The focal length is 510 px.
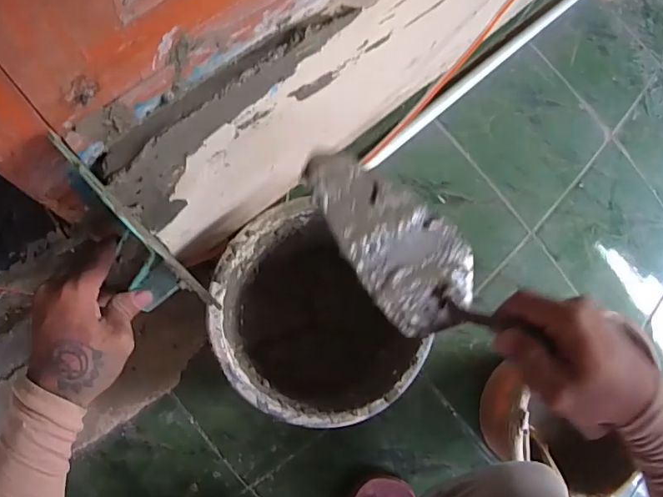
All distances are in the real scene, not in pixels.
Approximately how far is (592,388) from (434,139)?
23.79 inches

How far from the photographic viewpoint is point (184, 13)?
0.798ft

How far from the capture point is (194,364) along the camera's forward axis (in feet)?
2.36

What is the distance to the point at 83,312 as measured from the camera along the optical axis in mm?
317

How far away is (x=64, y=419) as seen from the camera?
30.7cm

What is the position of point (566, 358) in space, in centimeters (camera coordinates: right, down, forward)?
(15.4, 7.5, 30.5)

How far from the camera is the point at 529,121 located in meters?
0.88

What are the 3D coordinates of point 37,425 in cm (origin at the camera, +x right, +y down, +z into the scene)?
(-19.5, 12.9, 29.5)

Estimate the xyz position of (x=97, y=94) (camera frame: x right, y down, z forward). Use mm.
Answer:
(-125, -81, 246)

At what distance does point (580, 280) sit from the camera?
851mm

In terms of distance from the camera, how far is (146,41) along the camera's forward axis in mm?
238

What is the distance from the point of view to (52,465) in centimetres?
30.0

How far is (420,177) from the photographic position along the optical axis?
0.83 m

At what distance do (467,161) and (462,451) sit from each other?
479 millimetres
